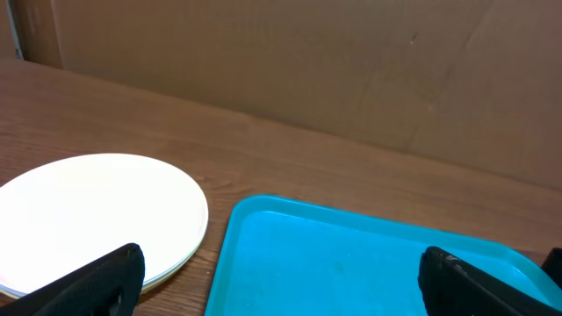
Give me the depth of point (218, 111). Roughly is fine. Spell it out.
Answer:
fifty-nine centimetres
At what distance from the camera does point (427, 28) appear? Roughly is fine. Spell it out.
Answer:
fifty-one centimetres
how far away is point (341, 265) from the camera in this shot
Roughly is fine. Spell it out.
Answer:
thirty-one centimetres
